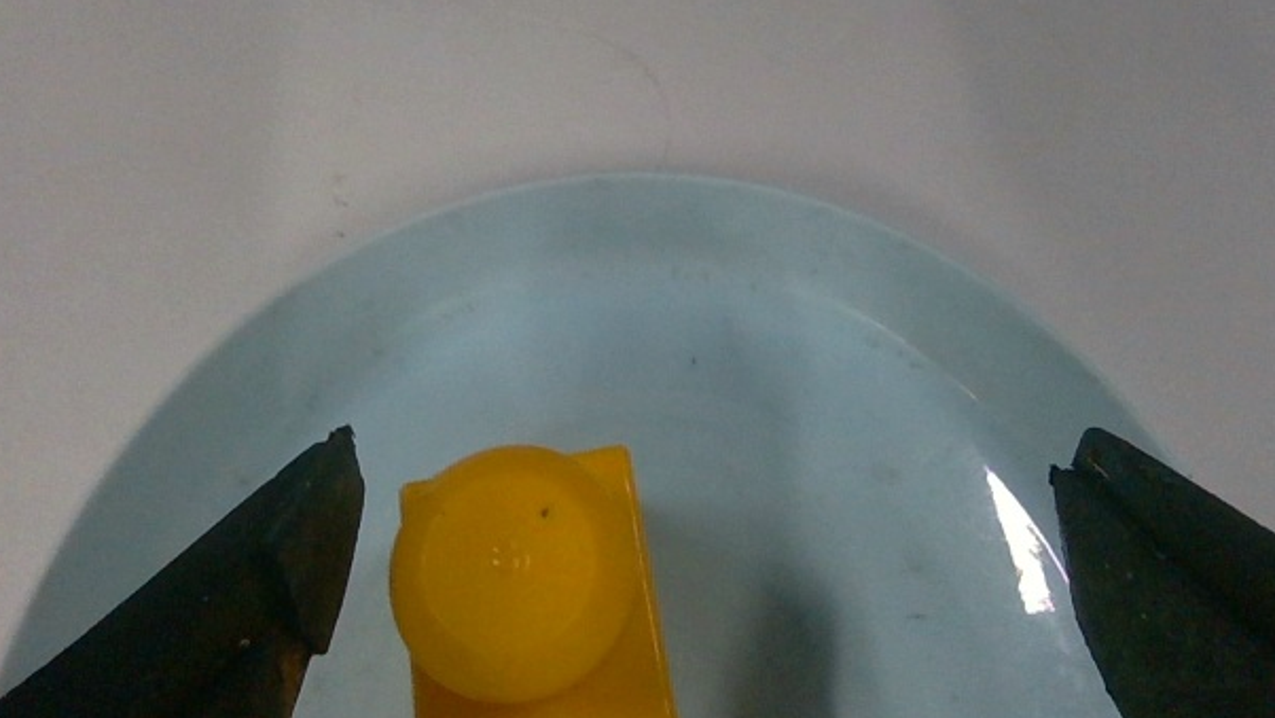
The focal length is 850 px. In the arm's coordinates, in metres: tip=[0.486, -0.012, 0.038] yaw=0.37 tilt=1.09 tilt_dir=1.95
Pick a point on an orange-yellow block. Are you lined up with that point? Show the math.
Orange-yellow block: pixel (522, 591)
Spot straight below the gripper: (693, 573)
Error right in the picture ≈ -0.020 m
Error up in the picture ≈ -0.015 m
Picture right, in the arm's axes = (cos(yaw), sin(yaw)) = (cos(0.37), sin(0.37)) = (0.932, 0.362)
Picture up, in the arm's axes = (-sin(yaw), cos(yaw)) = (-0.362, 0.932)
Move = error right × picture right + error up × picture up = -0.020 × (0.932, 0.362) + (-0.015) × (-0.362, 0.932) = (-0.013, -0.021) m
Target = tip + move = (0.486, -0.012) + (-0.013, -0.021) = (0.473, -0.033) m
Length of the move = √((-0.013)² + (-0.021)²) = 0.025 m
Lined up (within 0.02 m)? 0.025 ≥ 0.02, so no
